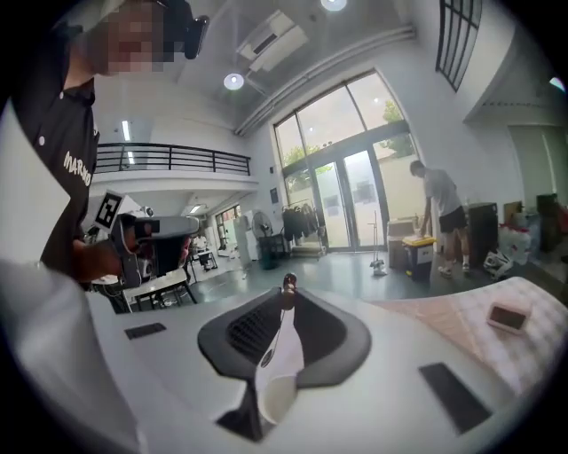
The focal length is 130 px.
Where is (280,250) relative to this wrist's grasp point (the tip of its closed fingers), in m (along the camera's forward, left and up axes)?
(4.001, 0.231, -0.767)

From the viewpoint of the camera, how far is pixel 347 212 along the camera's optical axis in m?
3.055

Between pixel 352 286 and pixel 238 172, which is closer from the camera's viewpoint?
pixel 352 286

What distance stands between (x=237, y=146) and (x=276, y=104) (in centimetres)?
201.3

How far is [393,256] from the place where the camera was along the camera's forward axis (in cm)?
185.4

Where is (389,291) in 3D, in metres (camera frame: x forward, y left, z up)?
(1.339, -1.256, -0.841)

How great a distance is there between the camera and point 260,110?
3.454 metres

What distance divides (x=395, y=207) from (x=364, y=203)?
2.232 feet

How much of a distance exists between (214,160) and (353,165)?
3.905m

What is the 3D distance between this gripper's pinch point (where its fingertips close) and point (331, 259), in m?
3.184

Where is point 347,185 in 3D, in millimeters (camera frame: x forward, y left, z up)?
(2965, -1395, 912)

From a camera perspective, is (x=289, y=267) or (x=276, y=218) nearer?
(x=289, y=267)

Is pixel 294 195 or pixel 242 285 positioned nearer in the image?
pixel 242 285

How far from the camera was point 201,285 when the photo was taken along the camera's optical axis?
2.895m

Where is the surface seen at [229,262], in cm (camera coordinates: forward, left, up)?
(483.2, 228.8, -150.3)

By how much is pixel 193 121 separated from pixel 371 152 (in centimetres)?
517.1

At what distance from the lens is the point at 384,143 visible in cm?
226.6

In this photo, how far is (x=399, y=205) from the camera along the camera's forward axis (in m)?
2.301

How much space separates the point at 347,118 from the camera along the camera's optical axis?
103.39 inches

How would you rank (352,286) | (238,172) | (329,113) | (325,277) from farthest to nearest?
(238,172), (329,113), (325,277), (352,286)

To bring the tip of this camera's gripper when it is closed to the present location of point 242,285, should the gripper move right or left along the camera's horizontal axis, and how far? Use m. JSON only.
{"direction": "left", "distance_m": 0.964}

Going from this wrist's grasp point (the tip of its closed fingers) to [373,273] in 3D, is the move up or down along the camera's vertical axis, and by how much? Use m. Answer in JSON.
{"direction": "down", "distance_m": 0.751}

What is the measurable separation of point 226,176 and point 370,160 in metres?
3.809

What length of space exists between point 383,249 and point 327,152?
2698 mm

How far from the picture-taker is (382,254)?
2490 mm

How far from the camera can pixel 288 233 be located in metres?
3.640

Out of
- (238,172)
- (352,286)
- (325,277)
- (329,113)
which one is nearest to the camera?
(352,286)
